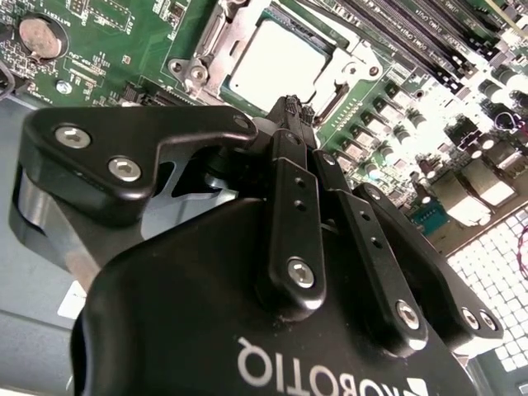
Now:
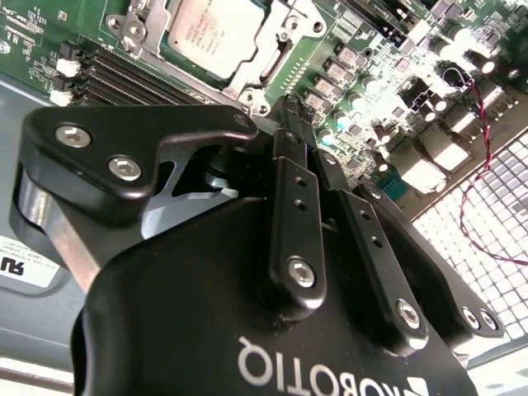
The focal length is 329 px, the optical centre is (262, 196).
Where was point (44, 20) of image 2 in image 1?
[107, 63]
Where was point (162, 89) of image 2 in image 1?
hidden
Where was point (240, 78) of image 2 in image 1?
hidden
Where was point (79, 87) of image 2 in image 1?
hidden
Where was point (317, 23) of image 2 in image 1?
[373, 67]
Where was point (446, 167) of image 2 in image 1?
[490, 202]
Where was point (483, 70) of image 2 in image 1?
out of view
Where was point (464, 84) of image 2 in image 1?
[515, 126]
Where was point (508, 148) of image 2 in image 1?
out of view
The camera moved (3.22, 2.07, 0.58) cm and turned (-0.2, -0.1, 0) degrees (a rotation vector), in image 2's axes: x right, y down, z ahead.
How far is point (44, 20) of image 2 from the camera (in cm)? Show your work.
In image 1: (107, 63)
Lens distortion: small
With the camera's turn undone = (107, 63) rotated by (0.2, 0.1, 0) degrees = (107, 62)
Disparity in x = 107 − 44 = 63 px
Pixels from centre = 107 − 262 = -155 px
Depth = (focal length × move right − pixels from centre × move ahead) / disparity = (329 × 3.22 − (-155) × 0.58) / 63 = (1059.38 − (-89.9)) / 63 = 1149.28 / 63 = 18.2 cm
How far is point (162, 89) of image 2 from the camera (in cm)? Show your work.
In image 1: hidden, so can't triangulate
Depth by eye ≈ 19.4 cm
